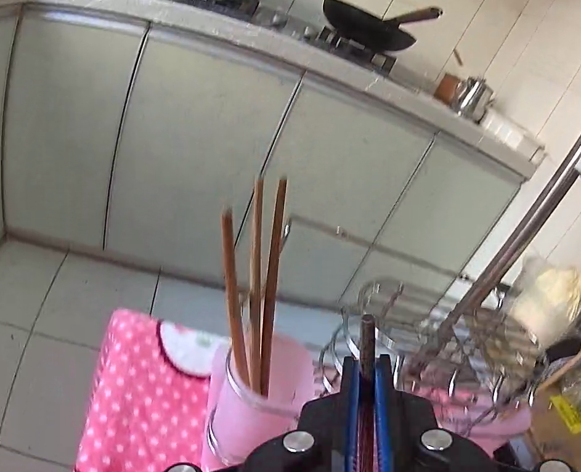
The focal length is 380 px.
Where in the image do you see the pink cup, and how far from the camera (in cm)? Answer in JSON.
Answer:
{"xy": [254, 403], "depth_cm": 22.4}

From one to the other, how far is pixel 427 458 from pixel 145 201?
1039 millimetres

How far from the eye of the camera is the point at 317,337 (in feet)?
3.98

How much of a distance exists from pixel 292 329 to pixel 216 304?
0.843 ft

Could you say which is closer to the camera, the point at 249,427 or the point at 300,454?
the point at 300,454

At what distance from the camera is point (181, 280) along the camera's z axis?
3.906 ft

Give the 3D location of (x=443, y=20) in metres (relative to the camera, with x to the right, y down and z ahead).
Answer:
(0.555, -0.883, 1.254)

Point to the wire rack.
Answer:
[451, 348]

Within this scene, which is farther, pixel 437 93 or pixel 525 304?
pixel 437 93

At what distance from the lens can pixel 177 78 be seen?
825 millimetres

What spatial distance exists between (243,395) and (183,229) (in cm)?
89.5

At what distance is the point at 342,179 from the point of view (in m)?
1.02

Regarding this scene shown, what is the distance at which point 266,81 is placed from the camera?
0.85 m

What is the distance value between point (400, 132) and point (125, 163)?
0.73 m

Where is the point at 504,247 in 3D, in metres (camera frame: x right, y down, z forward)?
(0.385, 0.015, 0.611)

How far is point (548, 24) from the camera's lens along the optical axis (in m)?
1.06

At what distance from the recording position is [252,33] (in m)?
0.78

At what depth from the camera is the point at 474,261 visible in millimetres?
1215

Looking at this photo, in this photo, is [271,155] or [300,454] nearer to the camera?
[300,454]
